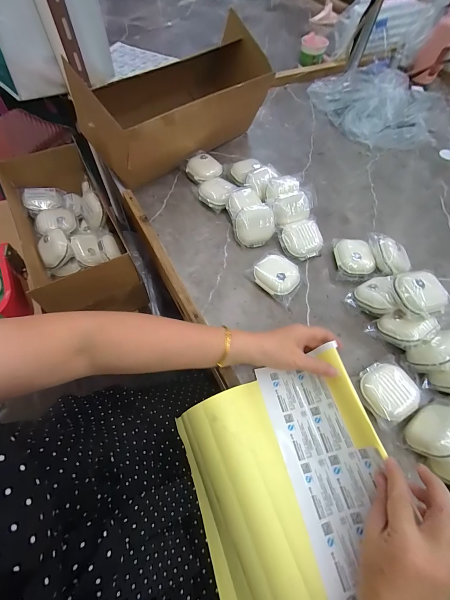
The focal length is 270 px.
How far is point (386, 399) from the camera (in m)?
0.37
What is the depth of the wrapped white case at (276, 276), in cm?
47.9
